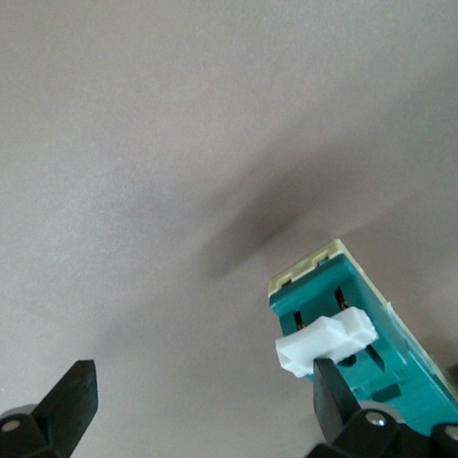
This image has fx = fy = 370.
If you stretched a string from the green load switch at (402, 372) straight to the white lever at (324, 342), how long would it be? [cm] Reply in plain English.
5.3 cm
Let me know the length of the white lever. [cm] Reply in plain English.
4.2 cm, roughly.
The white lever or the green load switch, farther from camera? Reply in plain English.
I'd go with the green load switch.
